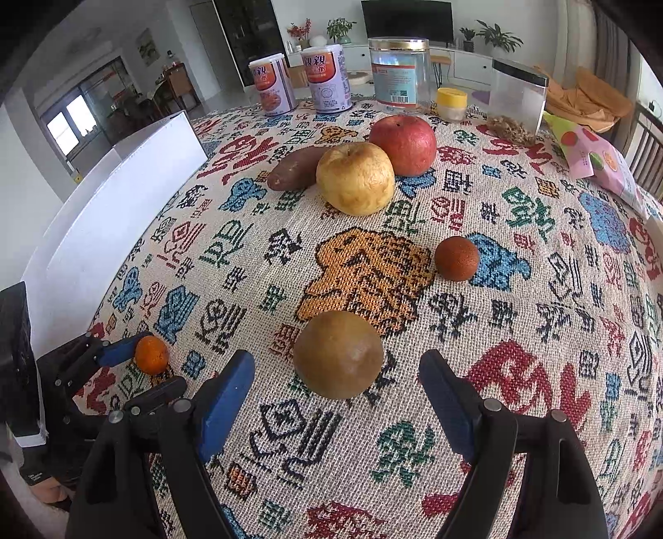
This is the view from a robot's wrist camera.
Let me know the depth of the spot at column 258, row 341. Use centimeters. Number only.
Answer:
16.7
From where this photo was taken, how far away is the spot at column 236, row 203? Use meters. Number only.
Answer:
0.253
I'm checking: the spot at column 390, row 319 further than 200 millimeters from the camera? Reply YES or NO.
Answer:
NO.
